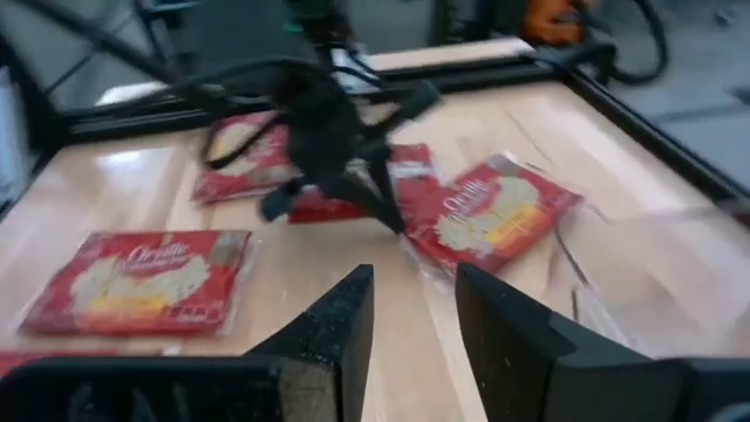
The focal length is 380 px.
During a left-to-right gripper sweep in the camera's view, is the packet at x=261, y=170 reached before or after the gripper's present spot?
before
Of the gripper's left or right sides in the wrist camera view, which one has the packet at x=261, y=170?
left
Because of the red popcorn bag at x=144, y=283, which side of the frame is the risky lane, right or left?
left
